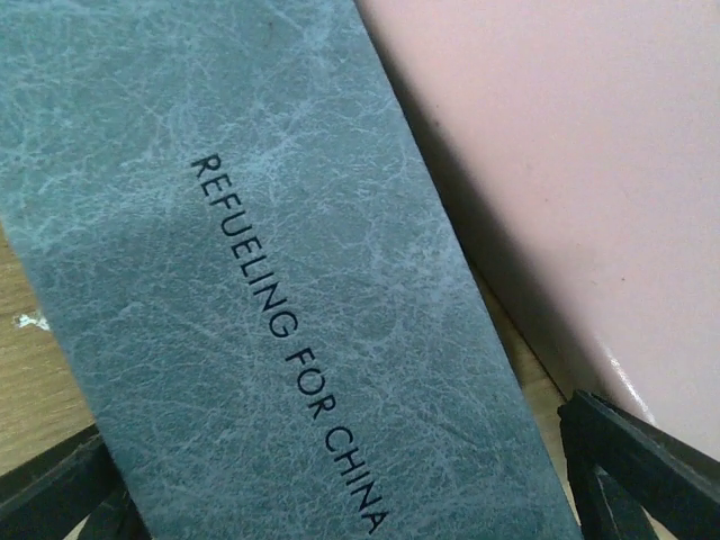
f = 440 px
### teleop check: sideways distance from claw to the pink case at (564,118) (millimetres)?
right by 36 mm

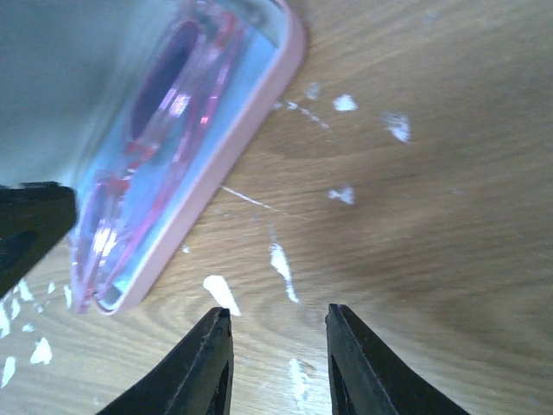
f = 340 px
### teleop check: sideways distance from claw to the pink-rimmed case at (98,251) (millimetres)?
left by 93 mm

